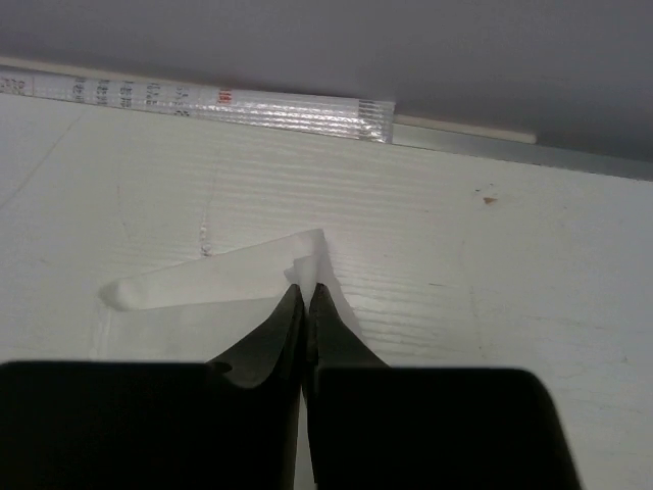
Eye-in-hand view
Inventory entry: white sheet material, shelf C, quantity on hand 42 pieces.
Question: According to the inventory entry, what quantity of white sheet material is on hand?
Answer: The quantity on hand is 42 pieces.

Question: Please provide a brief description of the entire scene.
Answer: A black two-fingered gripper is positioned over a thin, white, sheet-like material resting on a pale, scuffed surface. Behind it, a shiny strip with printed markings lies along the edge of the surface, next to a plain grey vertical panel.

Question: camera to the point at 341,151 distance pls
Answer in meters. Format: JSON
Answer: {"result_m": 0.192}

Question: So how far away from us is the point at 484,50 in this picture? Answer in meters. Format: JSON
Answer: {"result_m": 0.161}

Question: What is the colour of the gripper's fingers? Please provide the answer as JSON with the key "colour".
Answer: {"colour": "black"}

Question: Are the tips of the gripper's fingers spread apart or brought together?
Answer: The tips of the gripper's fingers are brought together.

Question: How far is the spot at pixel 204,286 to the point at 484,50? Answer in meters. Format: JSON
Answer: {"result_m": 0.153}

